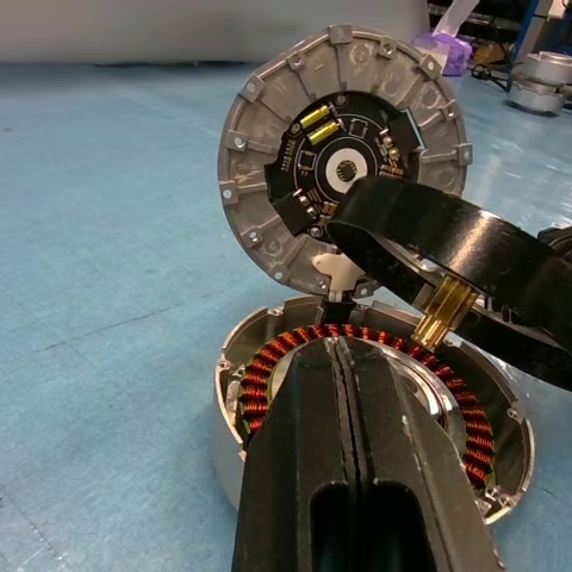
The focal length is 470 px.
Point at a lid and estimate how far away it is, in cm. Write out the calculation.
Location: (352, 106)
Edge pixels: (248, 253), (427, 55)
Size in the image = sqrt((427 - 248)^2 + (253 - 55)^2) = 267 px
Physical size ≈ 9.0 cm
Depth = focal length * physical size / size in the image = 470 * 9.0 / 267 = 15.8 cm
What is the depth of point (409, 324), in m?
0.17
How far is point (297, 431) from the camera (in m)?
0.07
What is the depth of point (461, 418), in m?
0.14
